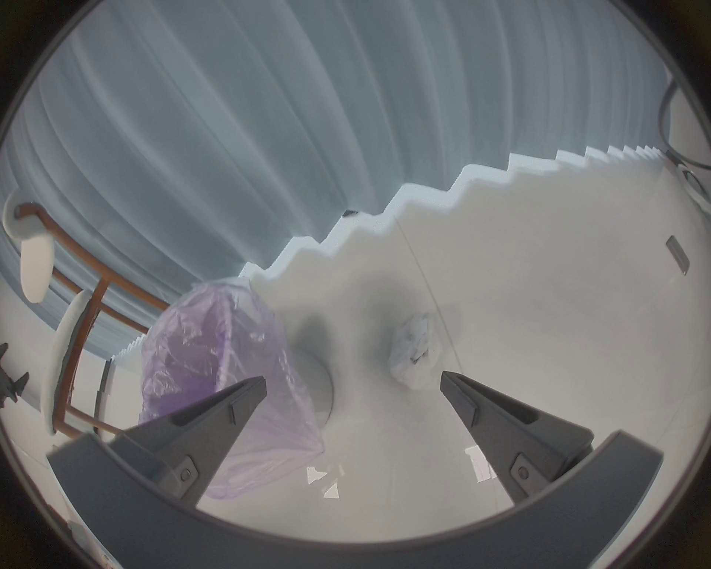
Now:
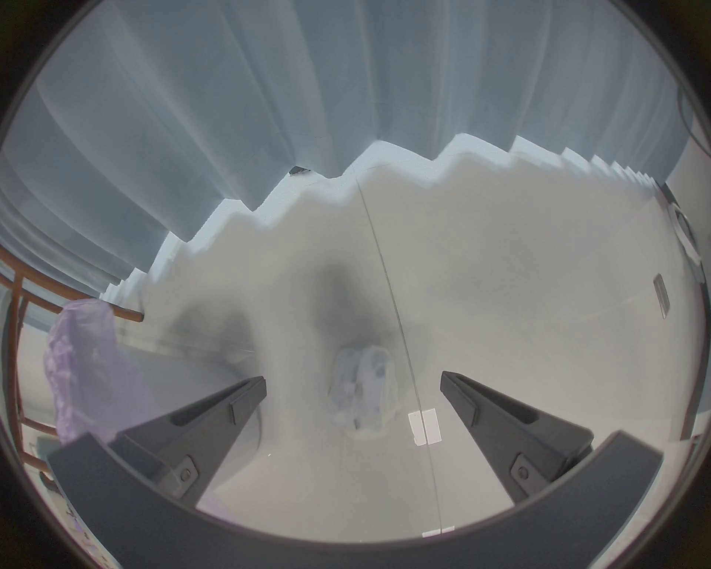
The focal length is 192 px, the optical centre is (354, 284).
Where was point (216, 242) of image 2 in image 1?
[289, 269]
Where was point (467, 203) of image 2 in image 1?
[477, 217]
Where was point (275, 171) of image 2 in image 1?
[334, 213]
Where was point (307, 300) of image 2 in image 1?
[368, 300]
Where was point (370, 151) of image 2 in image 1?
[400, 192]
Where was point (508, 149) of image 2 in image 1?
[506, 168]
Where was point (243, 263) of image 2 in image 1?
[315, 281]
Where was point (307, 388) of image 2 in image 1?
[371, 360]
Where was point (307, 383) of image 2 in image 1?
[371, 357]
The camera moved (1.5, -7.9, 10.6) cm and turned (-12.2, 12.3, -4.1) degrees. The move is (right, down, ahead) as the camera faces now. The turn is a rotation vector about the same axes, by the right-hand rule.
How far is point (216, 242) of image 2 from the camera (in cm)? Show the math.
Same point in image 1: (289, 269)
Lens distortion: too large to triangulate
Depth ≈ 37.4 cm
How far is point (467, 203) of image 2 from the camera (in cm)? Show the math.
Same point in image 1: (477, 217)
Lens distortion: too large to triangulate
Depth ≈ 30.3 cm
